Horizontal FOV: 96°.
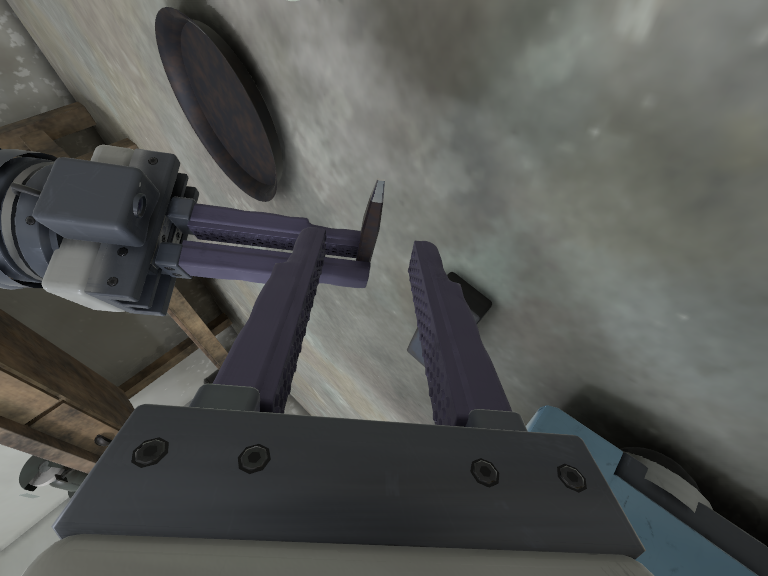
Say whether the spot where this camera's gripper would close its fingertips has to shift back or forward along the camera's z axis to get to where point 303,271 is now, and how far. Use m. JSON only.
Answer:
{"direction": "back", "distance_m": 0.042}

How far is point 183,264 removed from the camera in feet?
0.587

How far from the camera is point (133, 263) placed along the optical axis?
0.542 feet

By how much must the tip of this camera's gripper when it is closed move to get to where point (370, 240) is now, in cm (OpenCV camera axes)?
(0.1, -0.5, 0.2)

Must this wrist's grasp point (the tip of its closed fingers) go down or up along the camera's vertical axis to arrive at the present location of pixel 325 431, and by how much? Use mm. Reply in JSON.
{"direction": "down", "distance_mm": 42}

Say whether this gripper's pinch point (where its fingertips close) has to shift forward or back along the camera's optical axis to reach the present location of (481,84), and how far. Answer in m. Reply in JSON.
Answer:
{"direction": "forward", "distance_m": 0.065}

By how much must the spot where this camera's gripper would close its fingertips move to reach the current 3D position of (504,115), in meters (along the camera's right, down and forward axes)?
(0.088, -0.098, 0.067)

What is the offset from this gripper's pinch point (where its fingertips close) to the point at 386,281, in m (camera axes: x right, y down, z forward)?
(0.011, 0.009, 0.324)

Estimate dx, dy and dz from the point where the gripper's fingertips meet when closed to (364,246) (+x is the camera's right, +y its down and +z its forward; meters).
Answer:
(-0.003, -0.003, 0.009)

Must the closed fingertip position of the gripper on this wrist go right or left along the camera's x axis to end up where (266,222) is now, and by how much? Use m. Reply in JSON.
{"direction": "left", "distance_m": 0.057}

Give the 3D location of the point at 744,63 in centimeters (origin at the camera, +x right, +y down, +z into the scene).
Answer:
(15.4, -9.6, 14.9)

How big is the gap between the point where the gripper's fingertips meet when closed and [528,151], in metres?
0.148

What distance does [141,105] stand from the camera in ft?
2.597

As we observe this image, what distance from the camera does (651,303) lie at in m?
0.242

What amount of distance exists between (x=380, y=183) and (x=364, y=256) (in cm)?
6.2

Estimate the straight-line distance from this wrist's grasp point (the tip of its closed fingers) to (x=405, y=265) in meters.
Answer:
0.267

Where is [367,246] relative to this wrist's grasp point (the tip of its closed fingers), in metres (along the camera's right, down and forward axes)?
(-0.001, -0.003, 0.009)

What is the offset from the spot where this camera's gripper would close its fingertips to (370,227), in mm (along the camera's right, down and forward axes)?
(1, -9, -10)
